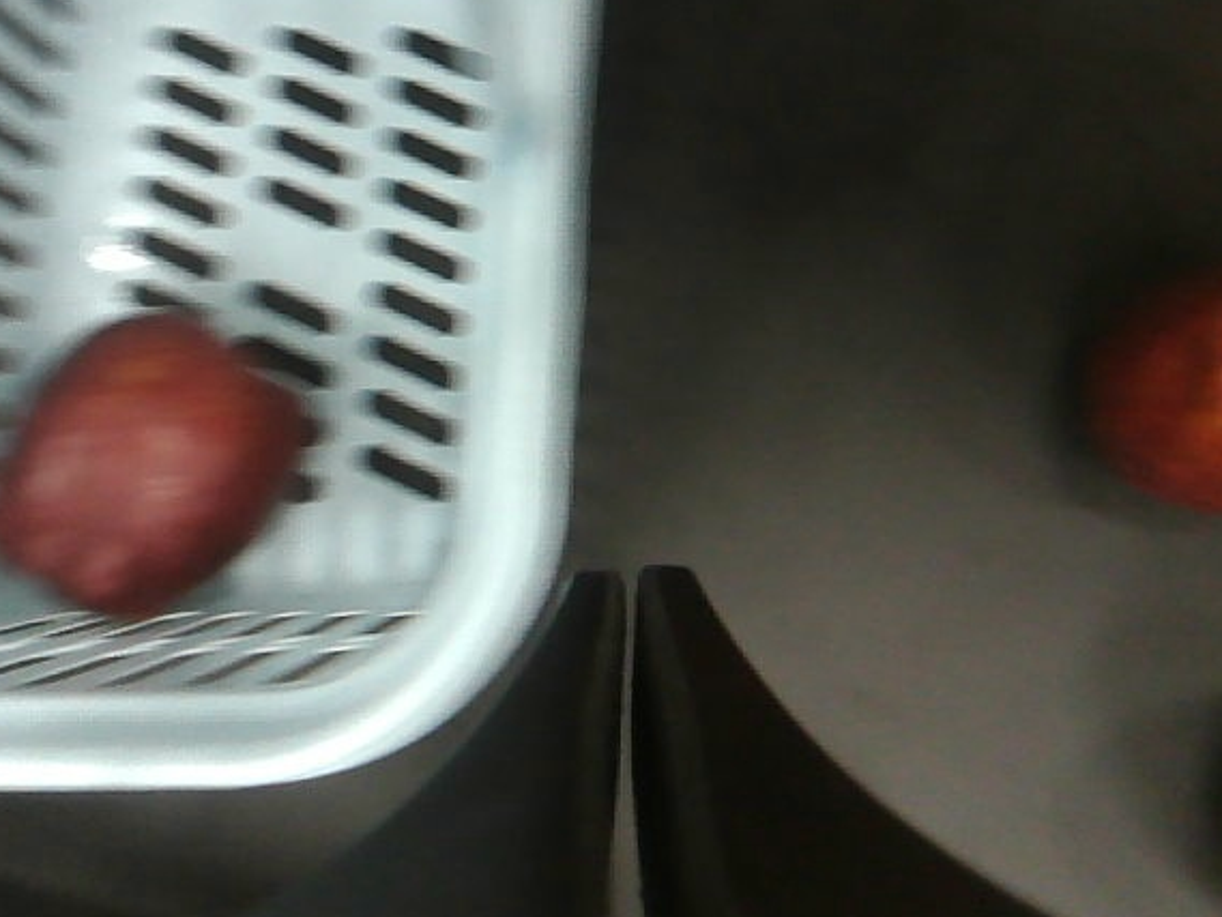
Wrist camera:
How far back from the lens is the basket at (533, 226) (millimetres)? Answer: 220 mm
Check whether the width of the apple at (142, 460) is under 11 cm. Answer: yes
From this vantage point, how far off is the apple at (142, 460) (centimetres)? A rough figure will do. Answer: 28 cm
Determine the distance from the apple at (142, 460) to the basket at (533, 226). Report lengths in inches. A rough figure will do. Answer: 5 in
